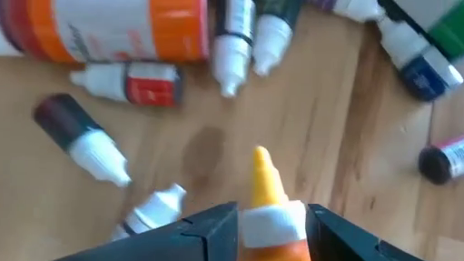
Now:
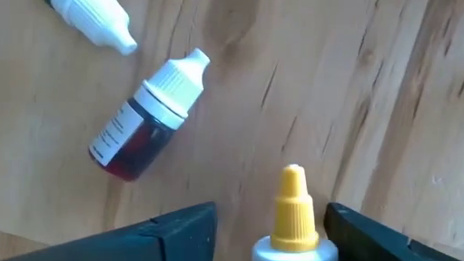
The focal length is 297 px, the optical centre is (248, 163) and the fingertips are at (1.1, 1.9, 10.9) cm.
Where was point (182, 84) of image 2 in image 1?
[164, 209]
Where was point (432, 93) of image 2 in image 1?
[352, 209]
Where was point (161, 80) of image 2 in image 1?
[148, 209]
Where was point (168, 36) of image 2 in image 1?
[153, 172]
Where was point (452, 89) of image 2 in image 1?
[365, 205]
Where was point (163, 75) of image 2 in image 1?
[150, 204]
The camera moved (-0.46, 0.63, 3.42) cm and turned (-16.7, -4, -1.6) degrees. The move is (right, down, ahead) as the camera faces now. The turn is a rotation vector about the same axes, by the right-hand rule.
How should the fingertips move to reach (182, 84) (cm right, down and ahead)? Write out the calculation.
In image 1: (164, 209)
Lens distortion: small
Without the rotation = (164, 209) rotated by (16.7, 4, 1.6) degrees = (186, 120)
Parallax in y = 120 − 84 = 36 px
Pixels from centre = 120 − 163 = -43 px
Depth = (focal length × move down − pixels from centre × move ahead) / parallax = (297 × 0.63 − (-43) × 3.42) / 36 = (187.11 − (-147.06)) / 36 = 334.17 / 36 = 9.3 cm
Right of the camera = (x − centre x) × depth / focal length = (182 − 248) × 9.3 / 297 = -2.1 cm
Down from the camera = (y − centre y) × depth / focal length = (84 − 163) × 9.3 / 297 = -2.5 cm
From the fingertips = (right, down, depth) − fingertips = (-2.1, -2.5, 9.3) − (1.1, 1.9, 10.9) = (-3.2, -4.4, -1.6) cm
Is that point where the fingertips would close? no
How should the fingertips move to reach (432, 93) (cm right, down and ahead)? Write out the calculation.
In image 1: (352, 209)
Lens distortion: small
Without the rotation = (352, 209) rotated by (16.7, 4, 1.6) degrees = (375, 125)
Parallax in x = 375 − 432 = -57 px
Pixels from centre = 375 − 248 = 127 px
Depth = (focal length × move right − pixels from centre × move ahead) / parallax = (297 × (-0.46) − 127 × 3.42) / (-57) = (-136.62 − 434.34) / (-57) = -570.96 / (-57) = 10.0 cm
Right of the camera = (x − centre x) × depth / focal length = (432 − 248) × 10.0 / 297 = 6.2 cm
Down from the camera = (y − centre y) × depth / focal length = (93 − 163) × 10.0 / 297 = -2.4 cm
From the fingertips = (right, down, depth) − fingertips = (6.2, -2.4, 10.0) − (1.1, 1.9, 10.9) = (5.1, -4.3, -0.9) cm
Is that point where the fingertips would close? no
